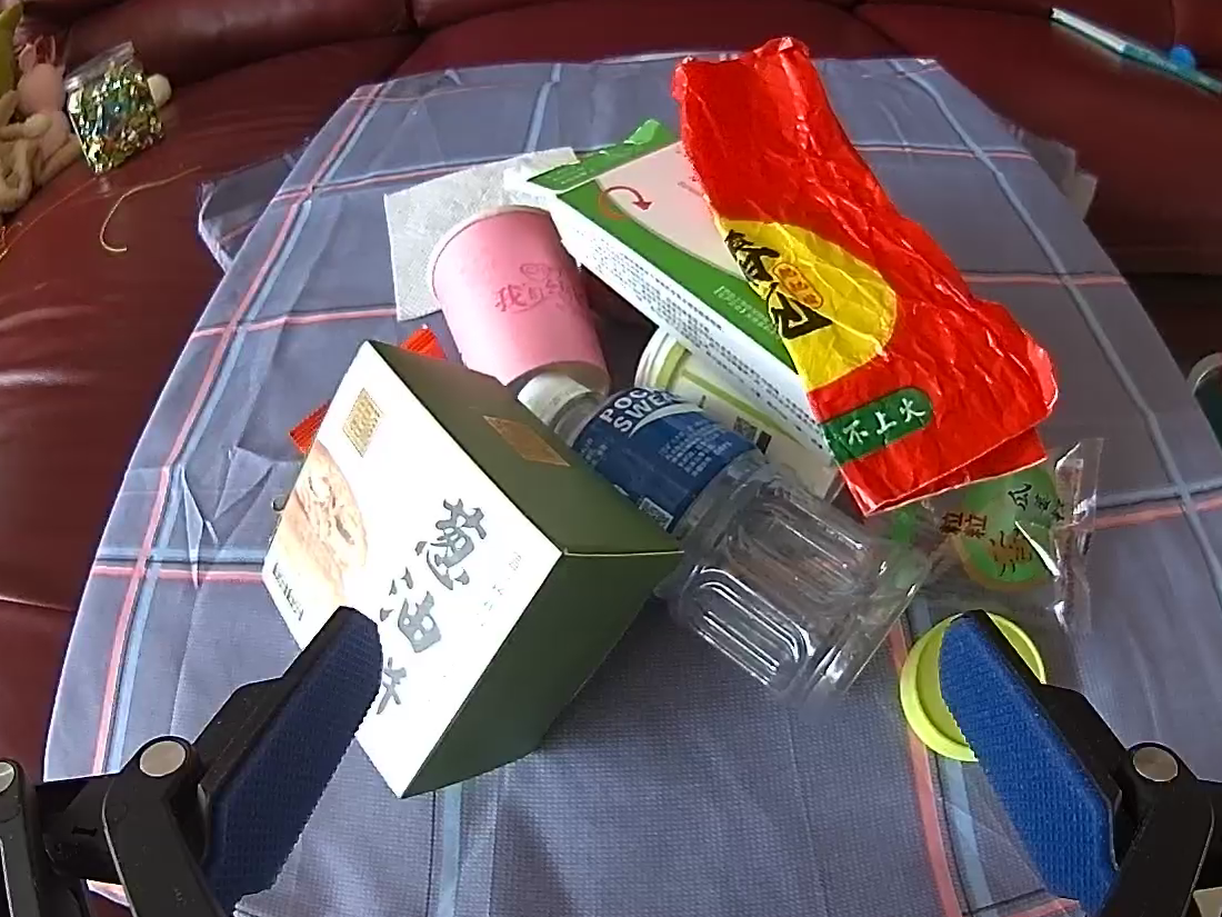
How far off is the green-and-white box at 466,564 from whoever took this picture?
I'd estimate 16cm.

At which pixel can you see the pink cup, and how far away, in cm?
516,302, 27cm

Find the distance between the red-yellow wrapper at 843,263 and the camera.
It's 22cm away.

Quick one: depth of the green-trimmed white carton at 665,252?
Estimated at 23cm.

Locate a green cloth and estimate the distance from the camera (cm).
This image doesn't seem to have a green cloth in it.

